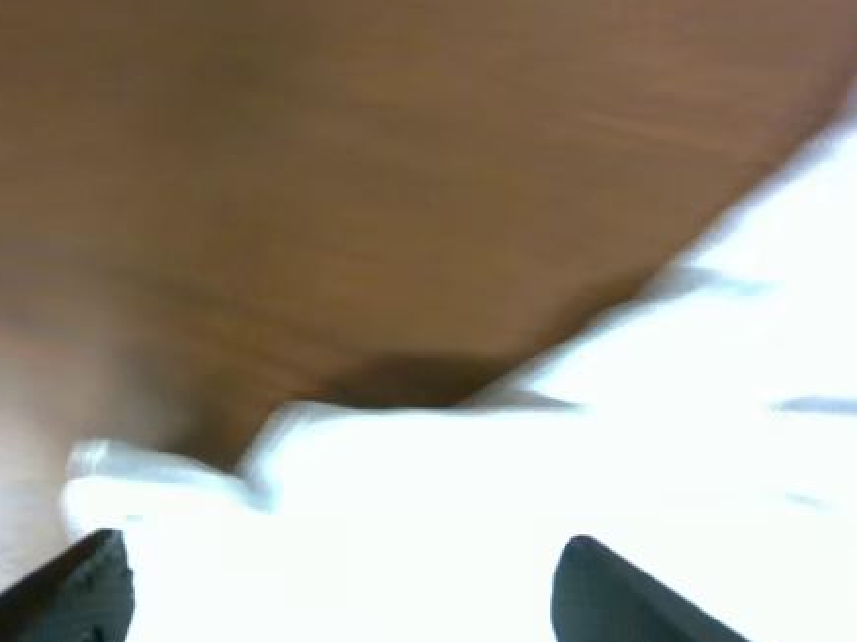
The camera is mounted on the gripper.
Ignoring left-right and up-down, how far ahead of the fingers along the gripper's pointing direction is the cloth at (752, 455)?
6.0in
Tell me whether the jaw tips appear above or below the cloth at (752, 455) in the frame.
Below
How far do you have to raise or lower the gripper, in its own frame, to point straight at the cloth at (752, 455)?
Down by 3.4in
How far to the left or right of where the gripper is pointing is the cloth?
Right by 6.8in
